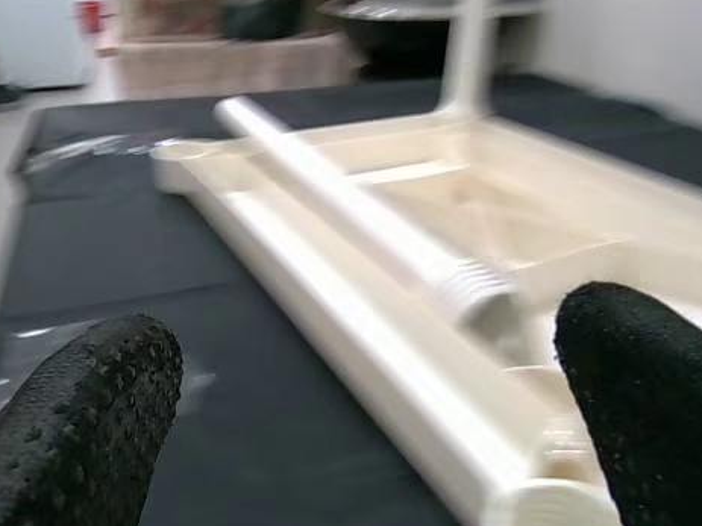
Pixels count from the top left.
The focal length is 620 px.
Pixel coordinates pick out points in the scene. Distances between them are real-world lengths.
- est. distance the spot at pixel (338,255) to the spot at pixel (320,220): 7 centimetres
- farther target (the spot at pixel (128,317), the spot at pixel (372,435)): The spot at pixel (372,435)
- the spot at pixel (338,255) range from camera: 41 centimetres
